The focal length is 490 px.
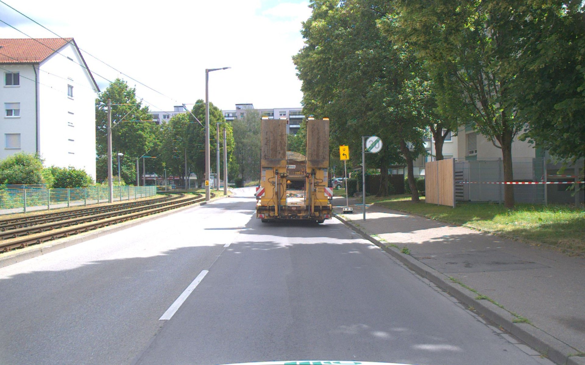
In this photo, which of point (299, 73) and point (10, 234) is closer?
point (10, 234)

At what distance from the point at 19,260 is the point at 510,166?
61.0 ft

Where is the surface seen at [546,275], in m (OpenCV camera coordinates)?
(3.71, 1.36, 7.31)

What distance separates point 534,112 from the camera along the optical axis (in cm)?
931

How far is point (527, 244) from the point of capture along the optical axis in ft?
34.0

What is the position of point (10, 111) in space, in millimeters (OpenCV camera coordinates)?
(-26380, -5999, 45231)

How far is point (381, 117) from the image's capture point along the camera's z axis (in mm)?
26155

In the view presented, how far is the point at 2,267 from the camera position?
8.46 metres

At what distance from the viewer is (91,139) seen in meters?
56.4

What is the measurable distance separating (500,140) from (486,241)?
7.77m

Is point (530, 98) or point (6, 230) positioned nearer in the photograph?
point (530, 98)

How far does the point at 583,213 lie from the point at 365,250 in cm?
852

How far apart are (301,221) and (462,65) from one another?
313 inches

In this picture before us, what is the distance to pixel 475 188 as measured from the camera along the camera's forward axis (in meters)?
20.3

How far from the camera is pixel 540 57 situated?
9.08 meters

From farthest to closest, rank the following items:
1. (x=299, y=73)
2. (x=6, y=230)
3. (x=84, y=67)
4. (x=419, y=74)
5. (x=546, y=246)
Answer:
(x=84, y=67) > (x=299, y=73) > (x=419, y=74) > (x=6, y=230) > (x=546, y=246)

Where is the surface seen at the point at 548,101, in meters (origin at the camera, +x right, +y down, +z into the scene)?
(4.58, -1.36, 8.97)

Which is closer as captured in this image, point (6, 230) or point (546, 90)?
point (546, 90)

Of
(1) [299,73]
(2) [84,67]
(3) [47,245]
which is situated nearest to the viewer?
(3) [47,245]

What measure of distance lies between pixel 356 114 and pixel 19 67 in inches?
1385

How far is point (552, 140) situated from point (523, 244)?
8.03 ft

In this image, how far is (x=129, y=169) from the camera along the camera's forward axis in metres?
74.4

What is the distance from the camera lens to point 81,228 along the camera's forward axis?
634 inches
